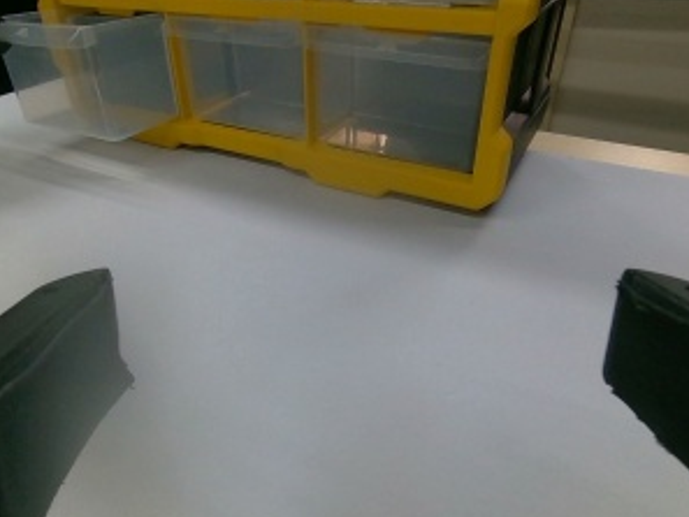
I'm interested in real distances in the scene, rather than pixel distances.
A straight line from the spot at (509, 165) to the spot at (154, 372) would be 0.234 m long.
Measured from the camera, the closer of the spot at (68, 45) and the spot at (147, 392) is the spot at (147, 392).
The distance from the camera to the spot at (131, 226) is 0.314 m.
